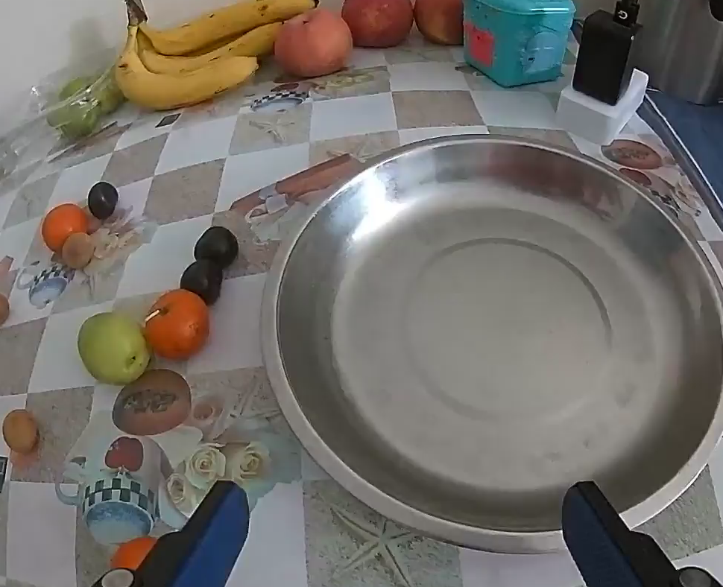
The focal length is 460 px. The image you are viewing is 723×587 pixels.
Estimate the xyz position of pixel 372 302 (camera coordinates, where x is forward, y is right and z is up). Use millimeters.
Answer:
(245, 6, -5)

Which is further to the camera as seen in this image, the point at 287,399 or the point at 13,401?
the point at 13,401

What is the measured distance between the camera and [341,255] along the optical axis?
0.255 m

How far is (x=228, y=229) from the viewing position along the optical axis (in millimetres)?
276

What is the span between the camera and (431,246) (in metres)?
0.263

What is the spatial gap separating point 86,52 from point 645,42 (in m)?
0.662

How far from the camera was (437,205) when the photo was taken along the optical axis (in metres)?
0.277

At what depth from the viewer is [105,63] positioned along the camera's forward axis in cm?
47.6

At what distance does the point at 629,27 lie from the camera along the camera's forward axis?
0.246m

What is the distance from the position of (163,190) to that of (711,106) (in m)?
0.534

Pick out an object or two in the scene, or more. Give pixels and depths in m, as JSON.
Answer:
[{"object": "teal box", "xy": [516, 32], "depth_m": 0.318}, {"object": "steel bowl", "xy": [498, 337], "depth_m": 0.226}]

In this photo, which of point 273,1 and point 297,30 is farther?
point 273,1

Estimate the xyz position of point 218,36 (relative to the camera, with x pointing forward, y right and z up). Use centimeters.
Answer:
(42.0, -15.5, 27.9)

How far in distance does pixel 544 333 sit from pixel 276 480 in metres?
0.153

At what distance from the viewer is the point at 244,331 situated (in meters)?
0.248

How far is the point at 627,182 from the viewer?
0.238 metres

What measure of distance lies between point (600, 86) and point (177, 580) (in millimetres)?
373

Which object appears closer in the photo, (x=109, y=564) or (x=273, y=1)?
(x=109, y=564)
